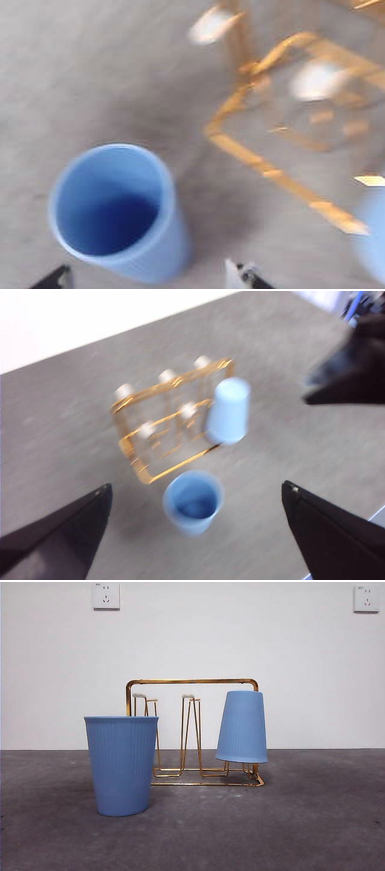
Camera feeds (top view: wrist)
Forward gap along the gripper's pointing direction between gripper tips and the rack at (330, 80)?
about 7.1 inches

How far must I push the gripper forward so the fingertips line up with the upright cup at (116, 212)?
about 10.3 inches

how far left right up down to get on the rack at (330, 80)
right: 3.7 inches, up: 0.5 inches

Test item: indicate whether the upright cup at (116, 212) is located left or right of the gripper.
left

